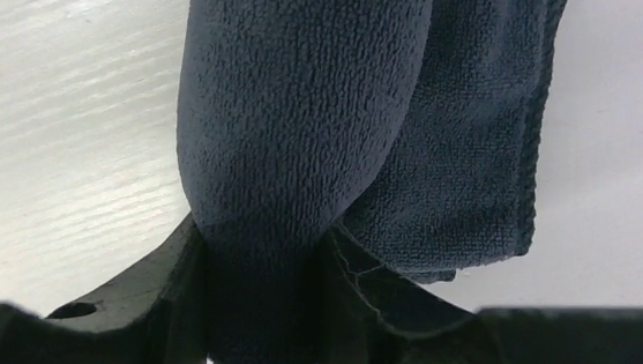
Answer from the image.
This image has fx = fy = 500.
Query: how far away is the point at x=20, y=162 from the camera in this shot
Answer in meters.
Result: Estimated at 0.149 m.
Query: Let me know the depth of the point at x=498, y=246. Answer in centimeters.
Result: Approximately 16.2 cm.
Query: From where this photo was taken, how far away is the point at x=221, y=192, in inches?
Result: It's 4.1 in away.
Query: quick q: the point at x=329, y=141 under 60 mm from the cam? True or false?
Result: false
